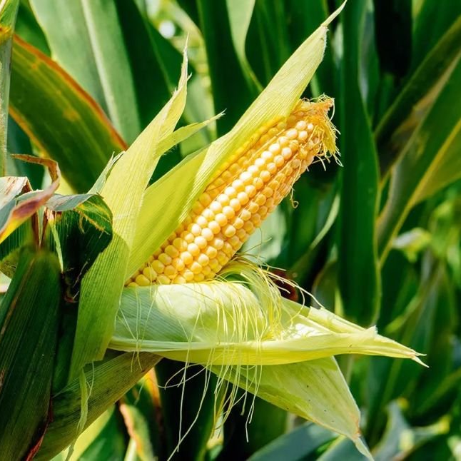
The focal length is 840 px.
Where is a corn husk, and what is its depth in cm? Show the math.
Location: (255, 342)
Edge pixels: (123, 298), (416, 359)
Span in the image = √((416 − 123)² + (359 − 298)²) = 299 px
Physical span ≈ 19.5 cm
Distance = focal length × physical span / span in the image = 840 × 19.5 / 299 = 54.8 cm
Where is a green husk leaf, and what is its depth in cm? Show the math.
Location: (123, 232)
Edge pixels: (73, 377), (186, 59)
Span in the image = √((186 − 73)² + (377 − 59)²) = 337 px
Physical span ≈ 20.5 cm
Distance = focal length × physical span / span in the image = 840 × 20.5 / 337 = 51.1 cm
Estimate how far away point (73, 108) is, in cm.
76.2
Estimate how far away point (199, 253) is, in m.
0.551
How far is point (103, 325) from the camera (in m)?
0.513
